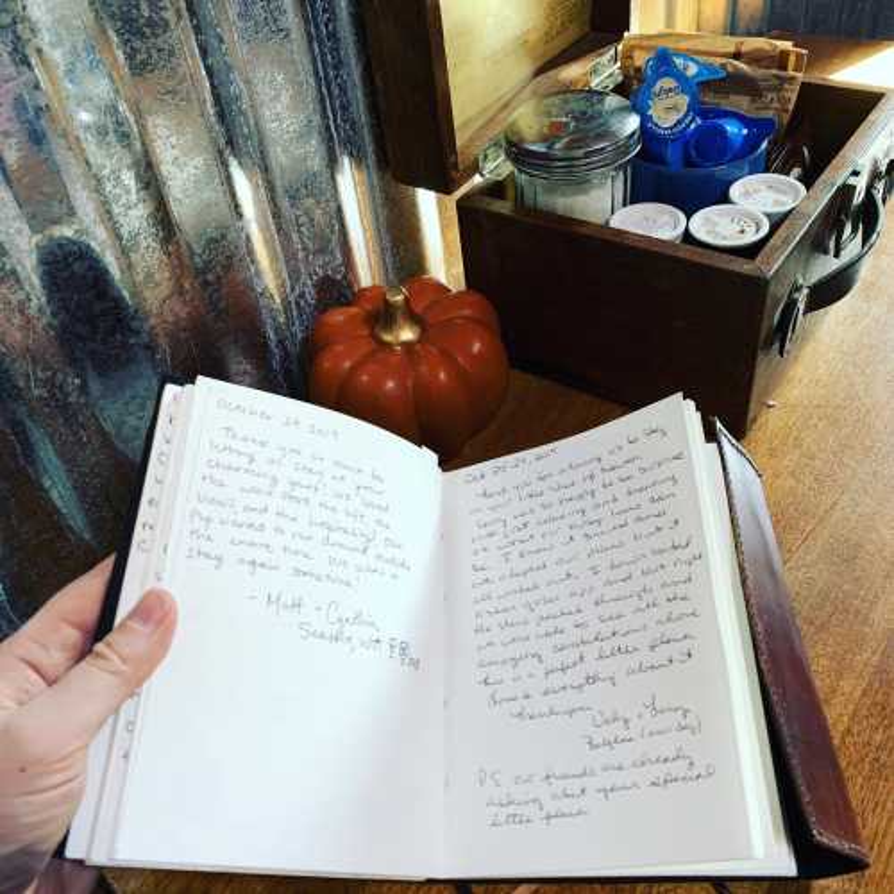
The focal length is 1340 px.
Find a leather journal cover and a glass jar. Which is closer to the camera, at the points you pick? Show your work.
Leather journal cover: at (773, 658), depth ≈ 51.9 cm
Glass jar: at (573, 152), depth ≈ 67.4 cm
Compare the depths: 51.9 < 67.4
Answer: leather journal cover
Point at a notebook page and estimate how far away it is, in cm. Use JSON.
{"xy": [295, 651], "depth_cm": 53.0}
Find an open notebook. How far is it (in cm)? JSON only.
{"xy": [438, 658], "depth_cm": 56.4}
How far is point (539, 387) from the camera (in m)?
0.769
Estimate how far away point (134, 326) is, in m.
0.636
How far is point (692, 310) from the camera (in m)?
0.664
